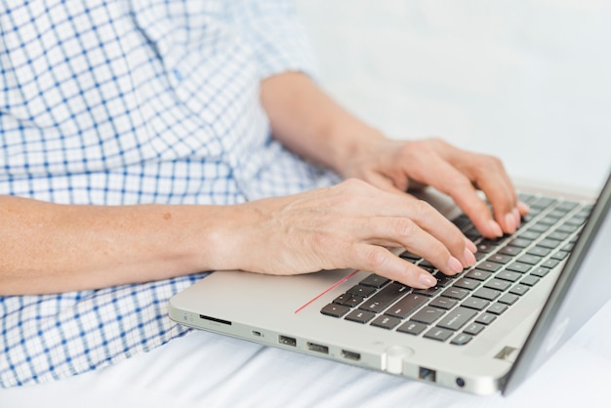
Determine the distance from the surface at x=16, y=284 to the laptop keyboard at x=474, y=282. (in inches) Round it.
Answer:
15
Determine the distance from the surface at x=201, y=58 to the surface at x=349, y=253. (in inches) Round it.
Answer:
14
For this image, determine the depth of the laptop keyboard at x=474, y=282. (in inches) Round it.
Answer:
42
